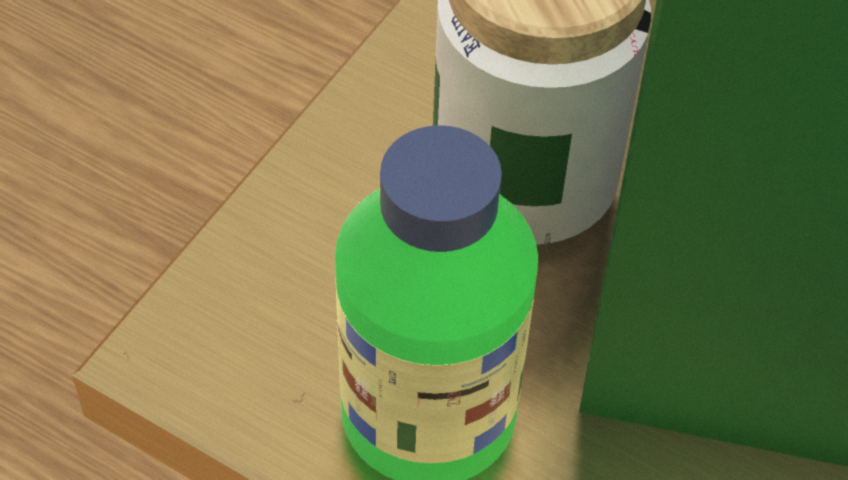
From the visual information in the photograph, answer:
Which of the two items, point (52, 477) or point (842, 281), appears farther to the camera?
point (52, 477)

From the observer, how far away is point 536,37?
1.457 ft

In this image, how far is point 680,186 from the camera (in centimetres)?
39.4

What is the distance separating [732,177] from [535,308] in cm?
13.7

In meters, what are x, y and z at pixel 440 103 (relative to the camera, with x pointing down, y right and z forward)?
(-0.042, 0.005, 0.495)

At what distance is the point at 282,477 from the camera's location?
47.6 centimetres

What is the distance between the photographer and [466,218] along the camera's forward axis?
1.274ft

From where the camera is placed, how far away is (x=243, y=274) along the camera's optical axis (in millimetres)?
518

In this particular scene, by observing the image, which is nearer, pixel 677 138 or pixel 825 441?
pixel 677 138

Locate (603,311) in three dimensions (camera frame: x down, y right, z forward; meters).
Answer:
(0.020, 0.050, 0.445)

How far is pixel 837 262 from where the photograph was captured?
40.4cm

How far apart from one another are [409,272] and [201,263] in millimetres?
136

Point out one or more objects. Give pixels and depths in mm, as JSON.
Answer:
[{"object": "bottle", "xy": [433, 310], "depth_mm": 406}]

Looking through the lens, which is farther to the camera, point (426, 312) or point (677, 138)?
point (426, 312)

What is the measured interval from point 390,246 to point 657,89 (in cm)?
8.0

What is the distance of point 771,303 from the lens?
424mm

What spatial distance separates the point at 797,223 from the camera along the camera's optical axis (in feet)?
1.30

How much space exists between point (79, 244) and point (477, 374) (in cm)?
126.4
